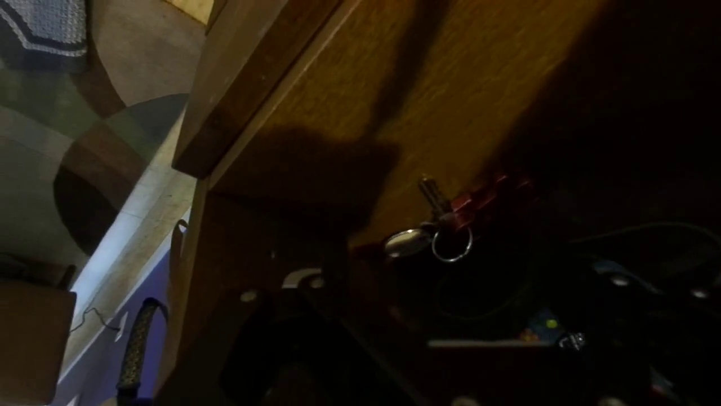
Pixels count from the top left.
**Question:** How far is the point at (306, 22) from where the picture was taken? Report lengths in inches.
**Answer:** 5.9 inches

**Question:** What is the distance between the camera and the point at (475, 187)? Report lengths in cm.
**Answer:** 22.1 centimetres

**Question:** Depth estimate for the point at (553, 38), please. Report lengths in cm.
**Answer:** 15.8 centimetres

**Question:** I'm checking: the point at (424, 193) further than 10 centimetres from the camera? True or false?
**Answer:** true

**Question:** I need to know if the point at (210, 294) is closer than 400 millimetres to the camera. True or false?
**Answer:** true

